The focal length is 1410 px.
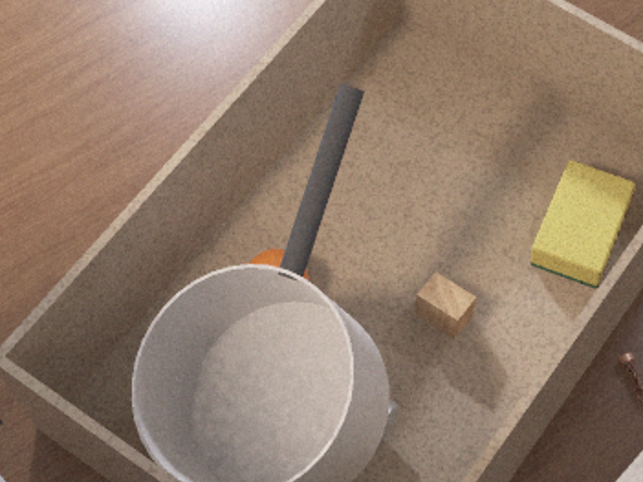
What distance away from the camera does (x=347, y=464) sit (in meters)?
1.216

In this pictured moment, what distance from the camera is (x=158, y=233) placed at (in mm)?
1350

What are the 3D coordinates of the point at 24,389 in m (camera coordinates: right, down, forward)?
(-0.254, 0.127, 1.236)

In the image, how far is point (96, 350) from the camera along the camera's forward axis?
1.374 meters

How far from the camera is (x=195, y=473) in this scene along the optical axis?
1.257 m

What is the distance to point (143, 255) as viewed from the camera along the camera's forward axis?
53.11 inches

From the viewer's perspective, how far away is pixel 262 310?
1.331m

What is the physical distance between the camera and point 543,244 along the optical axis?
4.556 feet

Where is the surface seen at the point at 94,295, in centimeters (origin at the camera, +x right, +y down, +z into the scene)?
(-20.6, 5.0, 130.8)

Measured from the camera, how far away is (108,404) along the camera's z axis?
138.1 cm
